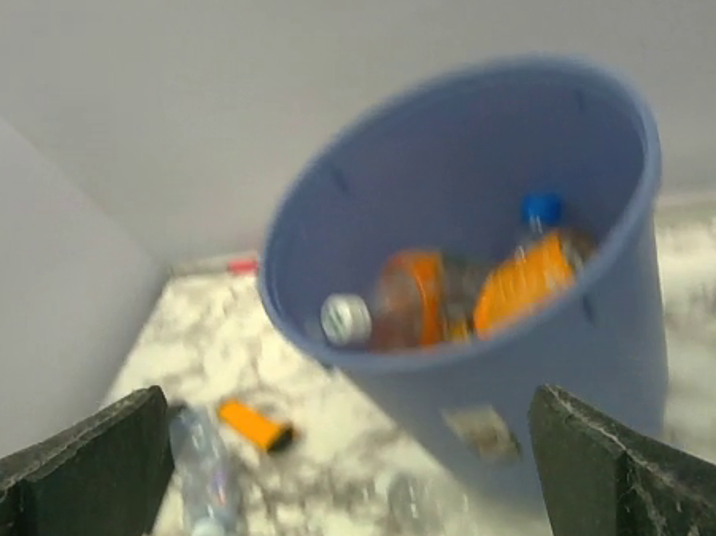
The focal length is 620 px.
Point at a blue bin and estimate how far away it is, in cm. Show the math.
Pixel: (437, 168)
Endpoints: (454, 73), (469, 483)
Size in the image = sqrt((469 - 454)**2 + (483 - 73)**2) = 410 px
True size ~ 29.2 cm
Depth = focal length * true size / size in the image = 620 * 29.2 / 410 = 44.2 cm
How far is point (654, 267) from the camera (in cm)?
34.2
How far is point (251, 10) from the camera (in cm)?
59.3
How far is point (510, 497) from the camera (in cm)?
47.6
